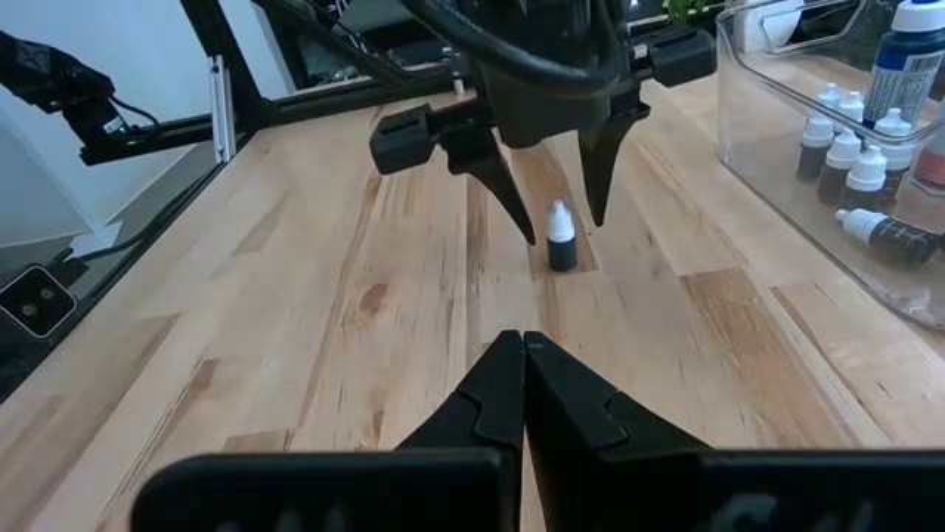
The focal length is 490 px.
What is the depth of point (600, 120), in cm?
20.8
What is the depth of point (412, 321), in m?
0.310
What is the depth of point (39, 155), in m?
2.274
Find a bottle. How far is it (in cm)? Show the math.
Pixel: (867, 175)
Endpoints: (856, 207), (875, 146)
Span in the image = √((875 − 856)² + (207 − 146)²) = 64 px
True span ≈ 3.6 cm
Distance = focal length × true span ÷ span in the image = 490 × 3.6 ÷ 64 = 27.6 cm
